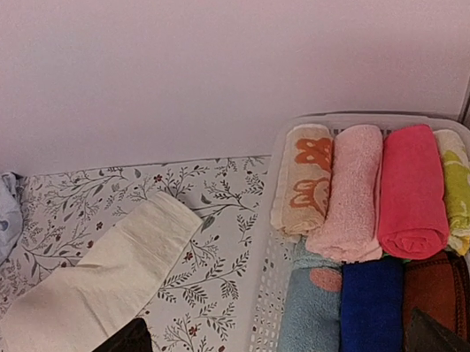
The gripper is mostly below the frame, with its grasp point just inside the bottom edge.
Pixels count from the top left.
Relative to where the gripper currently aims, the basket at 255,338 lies 2.1cm left and 15.9cm down.
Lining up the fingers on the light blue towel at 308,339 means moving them 3.1cm right and 16.7cm down.
